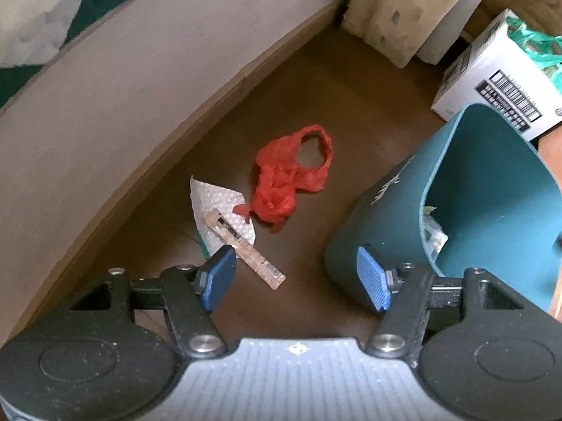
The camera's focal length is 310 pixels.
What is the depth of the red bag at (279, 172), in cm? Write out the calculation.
Real span ≈ 11.5 cm
Opposite edges: (254, 162), (322, 189)
Span in pixels = √((322 − 254)² + (189 − 162)²) = 73 px
Distance = focal length × real span ÷ span in pixels = 310 × 11.5 ÷ 73 = 48.8 cm
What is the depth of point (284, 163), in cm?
48.0
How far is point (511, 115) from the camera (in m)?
0.521
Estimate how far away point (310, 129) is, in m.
0.530
